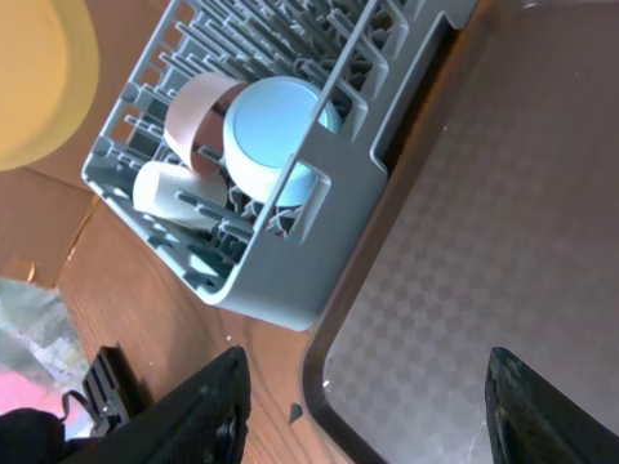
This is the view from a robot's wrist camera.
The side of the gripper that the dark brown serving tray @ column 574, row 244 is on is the right.
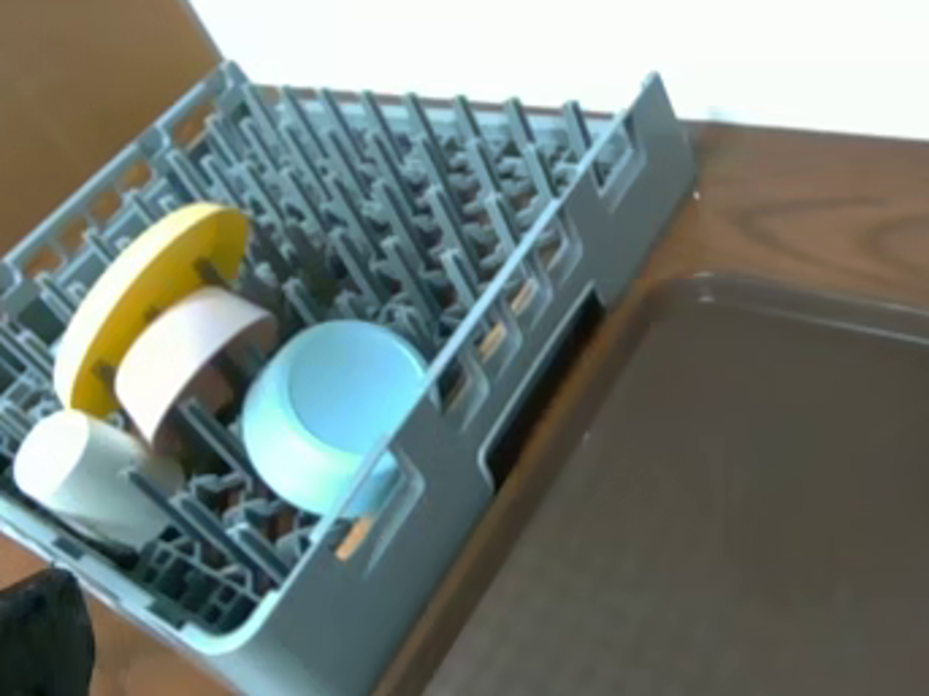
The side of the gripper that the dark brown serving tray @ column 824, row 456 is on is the right.
